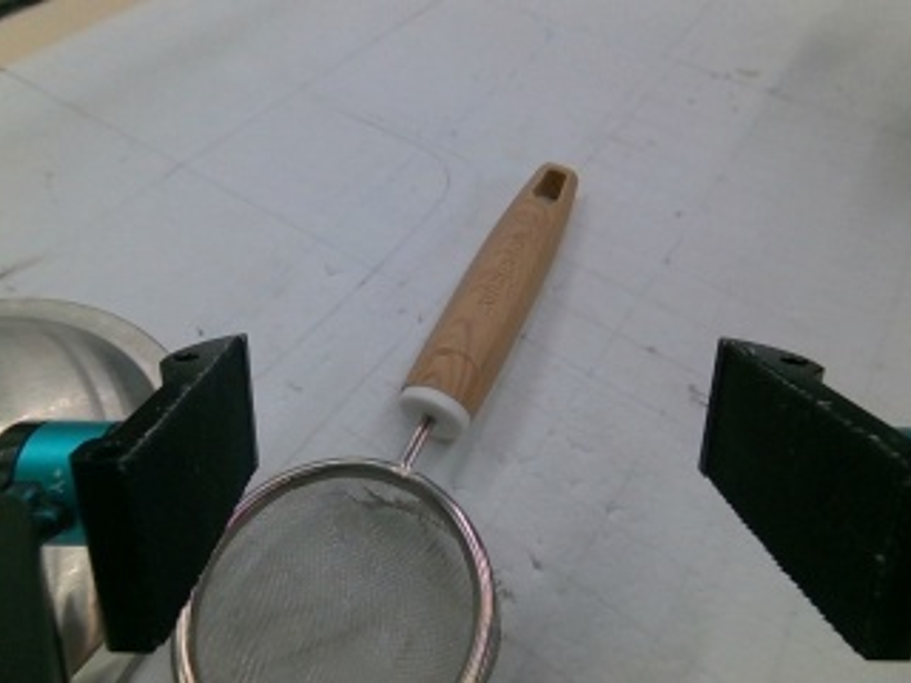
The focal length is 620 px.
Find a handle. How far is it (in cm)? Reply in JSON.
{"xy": [454, 374], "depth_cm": 16.5}
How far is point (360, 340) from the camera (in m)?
0.196
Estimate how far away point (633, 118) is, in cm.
27.5
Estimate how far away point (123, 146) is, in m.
0.257
